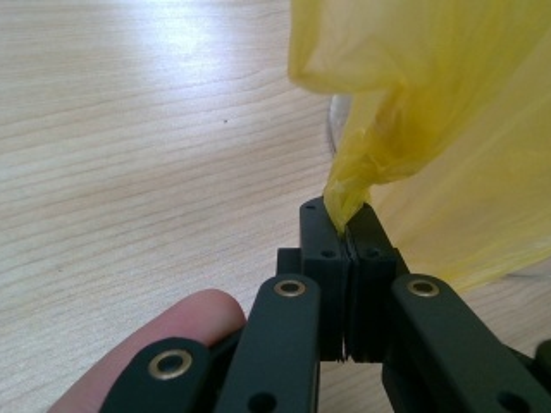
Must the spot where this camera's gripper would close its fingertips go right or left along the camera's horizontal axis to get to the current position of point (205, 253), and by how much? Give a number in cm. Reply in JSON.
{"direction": "left", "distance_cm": 4.1}

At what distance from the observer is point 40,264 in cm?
12.5

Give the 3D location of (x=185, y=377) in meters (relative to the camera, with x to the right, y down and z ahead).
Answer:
(-0.013, 0.024, 0.054)

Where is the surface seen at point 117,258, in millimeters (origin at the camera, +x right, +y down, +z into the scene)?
(-53, 18, 129)

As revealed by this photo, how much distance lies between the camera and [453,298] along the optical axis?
0.221ft

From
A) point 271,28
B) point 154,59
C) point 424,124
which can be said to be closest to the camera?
point 424,124

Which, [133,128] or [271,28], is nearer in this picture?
[133,128]

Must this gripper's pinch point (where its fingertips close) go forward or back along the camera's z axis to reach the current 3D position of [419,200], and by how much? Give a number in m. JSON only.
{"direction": "forward", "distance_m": 0.033}

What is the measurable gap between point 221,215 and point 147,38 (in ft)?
0.384

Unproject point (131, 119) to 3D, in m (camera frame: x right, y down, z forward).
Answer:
(-0.062, -0.038, 0.165)

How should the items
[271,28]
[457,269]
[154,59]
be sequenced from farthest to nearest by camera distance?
[271,28], [154,59], [457,269]

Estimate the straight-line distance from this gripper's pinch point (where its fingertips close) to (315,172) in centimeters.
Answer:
5.1

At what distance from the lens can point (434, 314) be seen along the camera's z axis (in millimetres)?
63

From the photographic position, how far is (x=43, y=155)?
0.150 m

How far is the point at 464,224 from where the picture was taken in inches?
5.61

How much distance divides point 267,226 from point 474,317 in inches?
3.50

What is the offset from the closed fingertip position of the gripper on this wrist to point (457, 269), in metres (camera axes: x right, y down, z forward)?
(0.049, 0.015, 0.019)

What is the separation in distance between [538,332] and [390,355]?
0.287 ft

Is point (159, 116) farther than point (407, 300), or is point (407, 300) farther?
point (159, 116)

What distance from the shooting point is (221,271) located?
0.130 m

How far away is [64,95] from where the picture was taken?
169 millimetres

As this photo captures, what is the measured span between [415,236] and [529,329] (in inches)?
2.01

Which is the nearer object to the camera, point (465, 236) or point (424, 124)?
point (424, 124)

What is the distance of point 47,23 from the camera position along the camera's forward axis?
197 mm

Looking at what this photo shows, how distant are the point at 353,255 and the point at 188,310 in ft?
0.119

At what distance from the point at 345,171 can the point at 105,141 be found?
0.345 ft

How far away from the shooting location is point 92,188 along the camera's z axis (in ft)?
0.471
